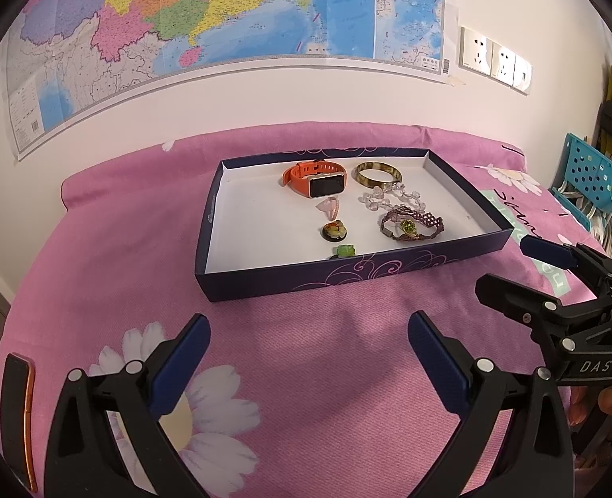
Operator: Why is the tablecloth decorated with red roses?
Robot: It isn't; it has white daisy-like flowers.
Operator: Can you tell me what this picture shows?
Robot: A shallow open box holding a wristband and assorted jewelry sits on a pink flowered cloth, with black gripper parts in the foreground and a map on the wall behind.
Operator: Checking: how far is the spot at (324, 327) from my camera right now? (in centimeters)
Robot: 16.0 cm or so.
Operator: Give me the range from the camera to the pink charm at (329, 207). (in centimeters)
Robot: Roughly 24.4 cm.
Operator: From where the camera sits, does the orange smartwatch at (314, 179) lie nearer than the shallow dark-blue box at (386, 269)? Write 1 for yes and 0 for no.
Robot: 0
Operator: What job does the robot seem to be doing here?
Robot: It seems to be handling or sorting small accessories in a tray.
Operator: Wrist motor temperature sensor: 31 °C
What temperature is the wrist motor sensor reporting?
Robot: 31 °C
